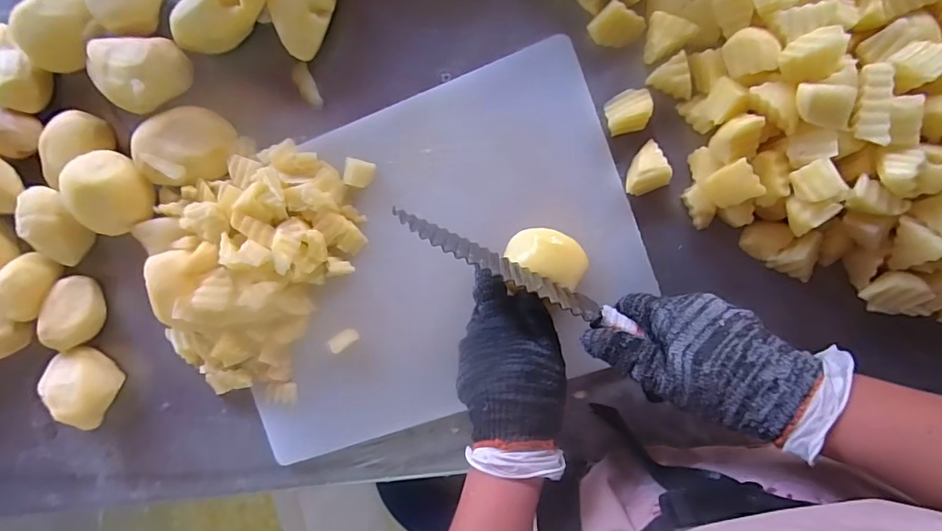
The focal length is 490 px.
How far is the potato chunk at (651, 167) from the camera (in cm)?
36.4
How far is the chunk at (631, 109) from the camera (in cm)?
36.7
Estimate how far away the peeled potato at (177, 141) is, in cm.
41.5
